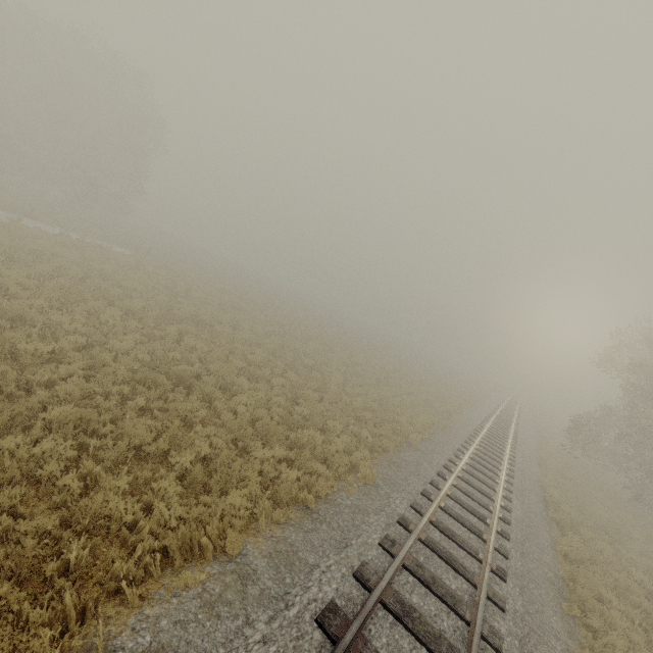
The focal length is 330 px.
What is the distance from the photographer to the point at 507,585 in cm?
740

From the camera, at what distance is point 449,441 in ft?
53.7

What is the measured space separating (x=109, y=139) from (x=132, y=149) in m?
2.37

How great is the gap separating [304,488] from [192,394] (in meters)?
4.63

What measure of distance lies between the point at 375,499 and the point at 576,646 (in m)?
4.94

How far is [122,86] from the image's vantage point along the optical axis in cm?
3397

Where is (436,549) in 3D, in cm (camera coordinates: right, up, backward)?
(247, -503, -736)

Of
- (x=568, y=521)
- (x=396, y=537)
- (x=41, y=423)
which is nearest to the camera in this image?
(x=41, y=423)

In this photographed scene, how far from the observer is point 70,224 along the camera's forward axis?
27.3 meters

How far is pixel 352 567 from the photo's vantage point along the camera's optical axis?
5.88 m

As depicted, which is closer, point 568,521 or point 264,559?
point 264,559

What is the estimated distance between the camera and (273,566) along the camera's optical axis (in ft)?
17.6

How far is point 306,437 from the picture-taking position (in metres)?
9.98

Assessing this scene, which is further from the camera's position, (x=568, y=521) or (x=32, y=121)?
(x=32, y=121)

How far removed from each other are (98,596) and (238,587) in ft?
5.99

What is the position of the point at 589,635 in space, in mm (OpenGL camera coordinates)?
(6136, -7208, -7625)

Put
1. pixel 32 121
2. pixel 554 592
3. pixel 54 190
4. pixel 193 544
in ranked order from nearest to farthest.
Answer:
1. pixel 193 544
2. pixel 554 592
3. pixel 32 121
4. pixel 54 190

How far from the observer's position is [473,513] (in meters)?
9.80

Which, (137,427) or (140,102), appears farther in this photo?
(140,102)

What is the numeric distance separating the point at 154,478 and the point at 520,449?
22654 millimetres
